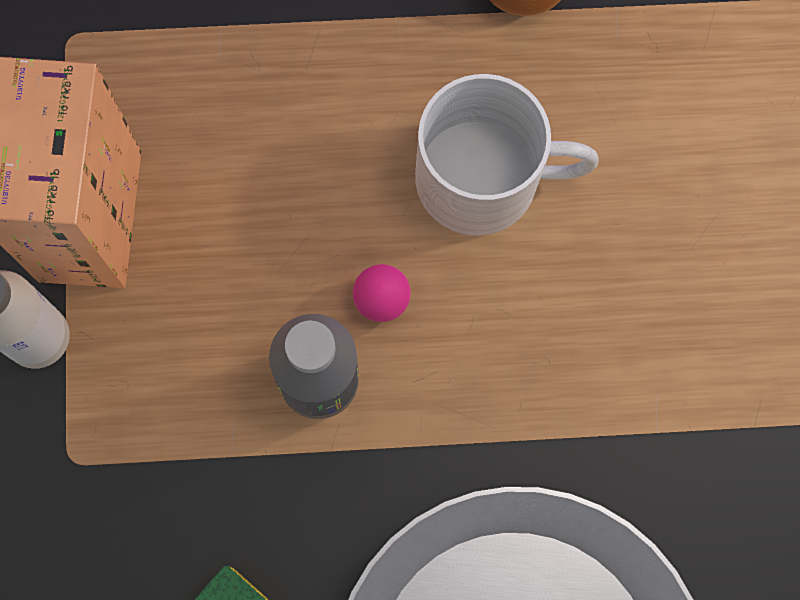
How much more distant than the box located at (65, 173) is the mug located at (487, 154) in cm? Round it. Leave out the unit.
17
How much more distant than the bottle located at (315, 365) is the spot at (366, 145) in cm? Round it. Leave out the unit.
16
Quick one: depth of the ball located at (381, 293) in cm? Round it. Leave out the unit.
92
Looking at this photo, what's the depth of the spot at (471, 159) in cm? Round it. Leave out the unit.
98
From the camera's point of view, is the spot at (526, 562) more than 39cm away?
yes
